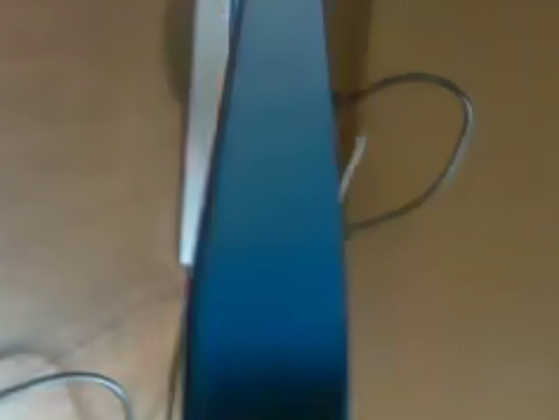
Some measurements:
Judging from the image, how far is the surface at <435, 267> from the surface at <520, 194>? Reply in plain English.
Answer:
I'd say 133 mm.
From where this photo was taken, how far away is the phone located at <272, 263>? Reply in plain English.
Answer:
66 mm, roughly.
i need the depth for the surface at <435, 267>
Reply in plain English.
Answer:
Close to 906 mm.
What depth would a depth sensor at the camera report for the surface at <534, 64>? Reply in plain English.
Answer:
The camera is 814 mm from the surface at <534, 64>.
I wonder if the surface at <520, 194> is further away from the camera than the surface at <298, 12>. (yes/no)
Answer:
yes
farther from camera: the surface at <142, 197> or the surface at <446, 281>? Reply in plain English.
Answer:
The surface at <446, 281>, it's more distant.
